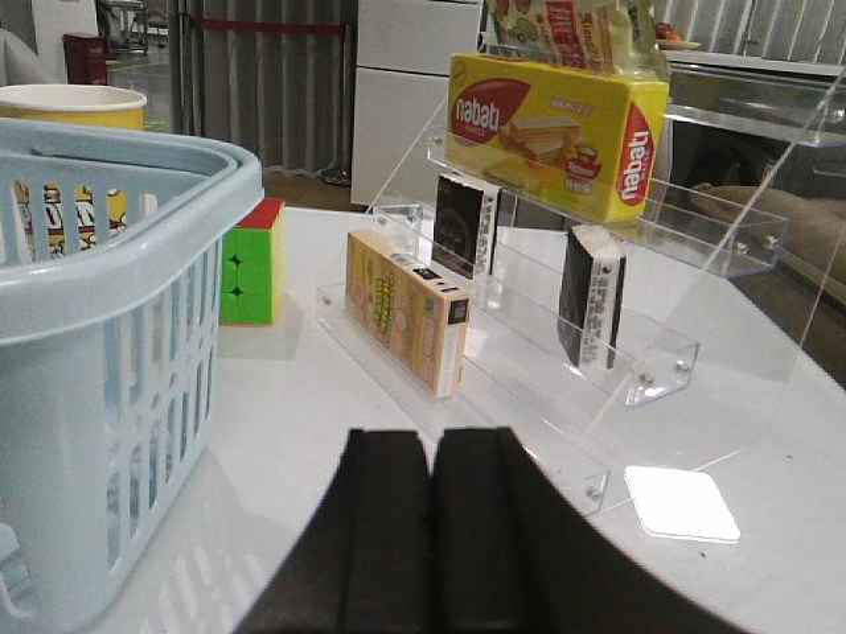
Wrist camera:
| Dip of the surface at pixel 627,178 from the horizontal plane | 89° |
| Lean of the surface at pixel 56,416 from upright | 16° |
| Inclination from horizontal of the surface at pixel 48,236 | 87° |
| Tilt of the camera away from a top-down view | 64° |
